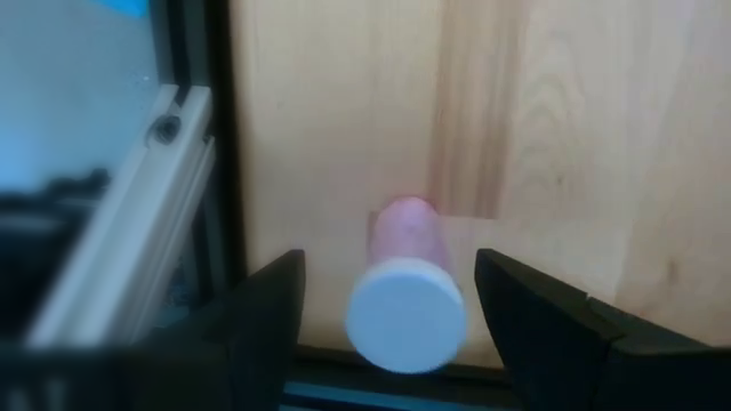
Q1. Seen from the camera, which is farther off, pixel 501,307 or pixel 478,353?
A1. Pixel 478,353

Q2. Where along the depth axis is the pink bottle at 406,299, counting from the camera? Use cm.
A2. 7.3 centimeters

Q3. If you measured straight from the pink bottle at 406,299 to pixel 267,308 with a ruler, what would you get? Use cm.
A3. 2.7 centimeters

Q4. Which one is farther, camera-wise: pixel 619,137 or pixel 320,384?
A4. Pixel 320,384

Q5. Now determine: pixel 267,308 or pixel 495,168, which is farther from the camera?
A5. Pixel 495,168

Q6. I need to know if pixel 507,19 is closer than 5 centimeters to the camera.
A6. Nope

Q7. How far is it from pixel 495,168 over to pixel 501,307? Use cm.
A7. 5.5 centimeters

